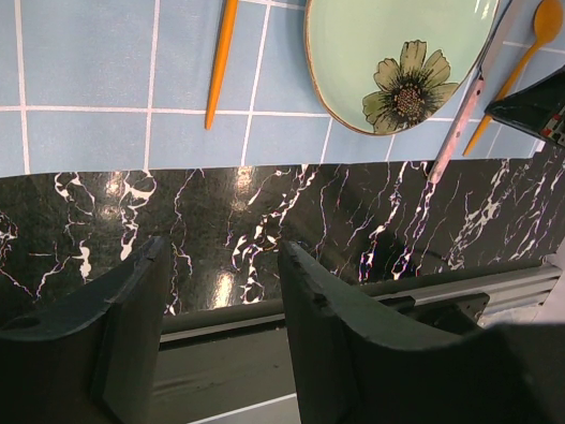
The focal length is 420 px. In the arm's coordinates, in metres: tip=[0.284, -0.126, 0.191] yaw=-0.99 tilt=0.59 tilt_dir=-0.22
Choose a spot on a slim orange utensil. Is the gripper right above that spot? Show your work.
Slim orange utensil: at (222, 64)
Spot straight below the gripper: (117, 114)
Error right in the picture ~ 0.076 m
Error up in the picture ~ 0.030 m
Picture right, in the arm's axes = (cos(yaw), sin(yaw)) = (cos(-0.99), sin(-0.99)) = (0.549, -0.836)
Picture up, in the arm's axes = (-sin(yaw), cos(yaw)) = (0.836, 0.549)
Move = error right * picture right + error up * picture up = 0.076 * (0.549, -0.836) + 0.030 * (0.836, 0.549) = (0.067, -0.047) m
New position = tip + move = (0.284, -0.126) + (0.067, -0.047) = (0.351, -0.173) m
Length of the move = sqrt(0.067**2 + (-0.047)**2) = 0.082 m
Lined up (within 0.02 m)? 0.082 >= 0.02, so no
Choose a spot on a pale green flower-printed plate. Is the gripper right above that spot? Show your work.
Pale green flower-printed plate: at (403, 1)
Spot straight below the gripper: (117, 114)
Error right in the picture ~ 0.236 m
Error up in the picture ~ 0.072 m
Picture right, in the arm's axes = (cos(yaw), sin(yaw)) = (cos(-0.99), sin(-0.99)) = (0.549, -0.836)
Picture up, in the arm's axes = (-sin(yaw), cos(yaw)) = (0.836, 0.549)
Move = error right * picture right + error up * picture up = 0.236 * (0.549, -0.836) + 0.072 * (0.836, 0.549) = (0.190, -0.158) m
New position = tip + move = (0.284, -0.126) + (0.190, -0.158) = (0.474, -0.284) m
Length of the move = sqrt(0.190**2 + (-0.158)**2) = 0.247 m
Lined up (within 0.02 m)? 0.247 >= 0.02, so no
